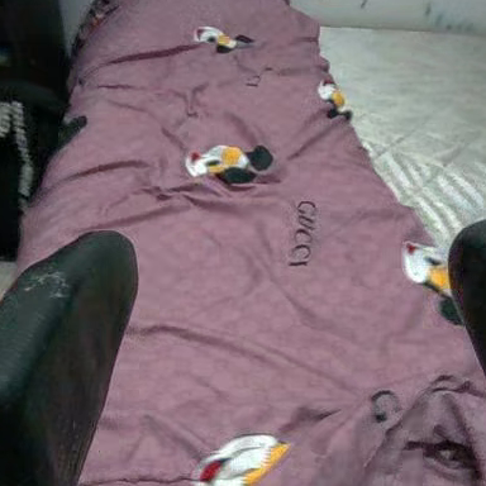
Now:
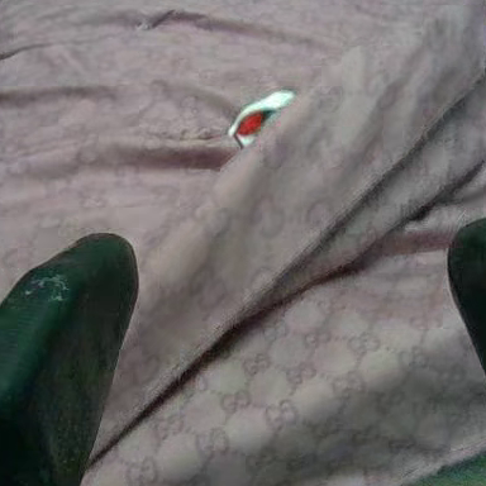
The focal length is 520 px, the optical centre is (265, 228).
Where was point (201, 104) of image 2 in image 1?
[177, 443]
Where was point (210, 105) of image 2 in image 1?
[183, 445]
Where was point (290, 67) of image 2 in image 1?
[245, 389]
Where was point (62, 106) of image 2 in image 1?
hidden
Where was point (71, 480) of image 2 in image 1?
on the gripper
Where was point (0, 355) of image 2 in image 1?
on the gripper
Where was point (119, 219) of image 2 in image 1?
out of view
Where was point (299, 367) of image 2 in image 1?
out of view
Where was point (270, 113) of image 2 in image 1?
[224, 462]
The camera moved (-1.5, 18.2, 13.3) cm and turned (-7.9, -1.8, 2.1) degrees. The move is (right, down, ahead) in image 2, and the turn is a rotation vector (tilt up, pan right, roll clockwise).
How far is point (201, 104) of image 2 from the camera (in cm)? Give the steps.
In image 1: (177, 443)
Lens distortion: small
With the camera's turn undone = (177, 443) rotated by (7.9, 1.8, -2.1) degrees = (204, 365)
Shift in y = 365 - 104 = 261 px
Pixels from centre = 365 - 228 = 137 px
Depth = (focal length * move down - pixels from centre * move ahead) / shift = (520 * 18.2 - 137 * 13.3) / 261 = (9464 - 1822.1) / 261 = 7641.9 / 261 = 29.3 cm
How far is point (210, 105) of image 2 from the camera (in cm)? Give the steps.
In image 1: (183, 445)
Lens distortion: small
With the camera's turn undone = (183, 445) rotated by (7.9, 1.8, -2.1) degrees = (209, 367)
Shift in y = 367 - 105 = 262 px
Pixels from centre = 367 - 228 = 139 px
Depth = (focal length * move down - pixels from centre * move ahead) / shift = (520 * 18.2 - 139 * 13.3) / 262 = (9464 - 1848.7) / 262 = 7615.3 / 262 = 29.1 cm
